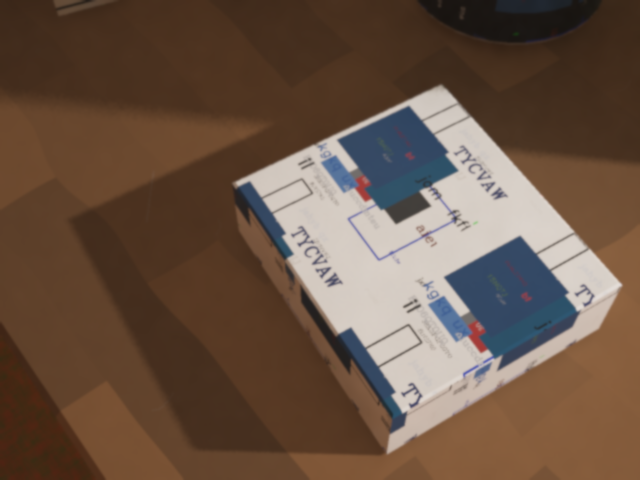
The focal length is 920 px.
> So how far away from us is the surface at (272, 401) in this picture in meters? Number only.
0.255
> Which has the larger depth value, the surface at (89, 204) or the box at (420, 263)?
surface at (89, 204)
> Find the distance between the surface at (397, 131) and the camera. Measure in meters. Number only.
0.272
